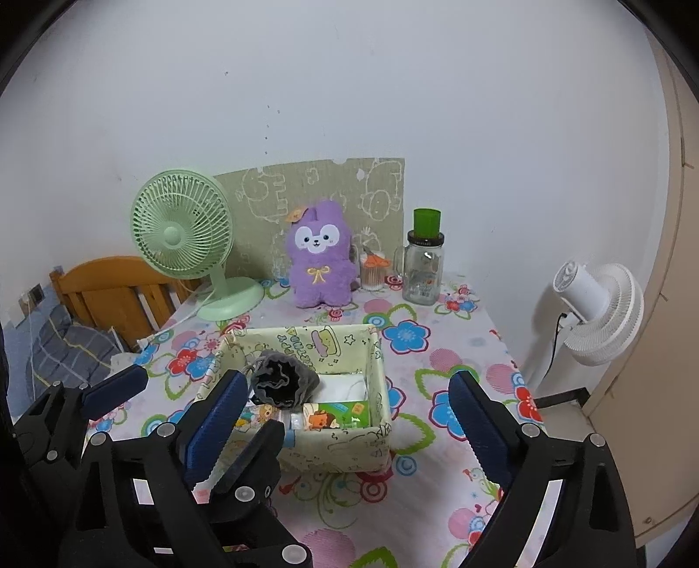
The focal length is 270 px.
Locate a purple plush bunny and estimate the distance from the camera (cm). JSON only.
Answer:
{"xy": [322, 258], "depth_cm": 52.1}

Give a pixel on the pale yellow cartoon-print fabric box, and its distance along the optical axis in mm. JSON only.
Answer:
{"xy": [341, 450], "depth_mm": 215}

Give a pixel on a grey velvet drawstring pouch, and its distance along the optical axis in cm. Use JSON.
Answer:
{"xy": [284, 382], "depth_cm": 26.1}

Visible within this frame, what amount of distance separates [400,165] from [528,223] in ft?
1.200

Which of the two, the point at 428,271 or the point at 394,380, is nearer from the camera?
the point at 394,380

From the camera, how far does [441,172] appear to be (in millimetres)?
525

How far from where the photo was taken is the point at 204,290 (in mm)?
602

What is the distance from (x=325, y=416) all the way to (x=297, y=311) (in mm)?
308

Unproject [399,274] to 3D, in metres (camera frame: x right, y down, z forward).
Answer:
(0.127, -0.061, 0.645)

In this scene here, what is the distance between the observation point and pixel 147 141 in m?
0.475

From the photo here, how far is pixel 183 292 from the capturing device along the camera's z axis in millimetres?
659

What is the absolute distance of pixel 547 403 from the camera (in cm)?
96.8

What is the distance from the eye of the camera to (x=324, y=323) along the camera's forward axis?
19.78 inches

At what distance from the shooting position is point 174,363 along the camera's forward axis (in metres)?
0.414

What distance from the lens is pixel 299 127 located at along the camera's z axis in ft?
1.603

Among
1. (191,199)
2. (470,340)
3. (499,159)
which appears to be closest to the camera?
(191,199)

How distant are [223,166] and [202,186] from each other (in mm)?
214

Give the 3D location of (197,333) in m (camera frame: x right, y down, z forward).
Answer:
(-0.309, 0.070, 0.492)

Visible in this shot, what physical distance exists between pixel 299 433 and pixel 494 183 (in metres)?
0.630

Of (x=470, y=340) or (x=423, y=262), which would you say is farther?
(x=423, y=262)
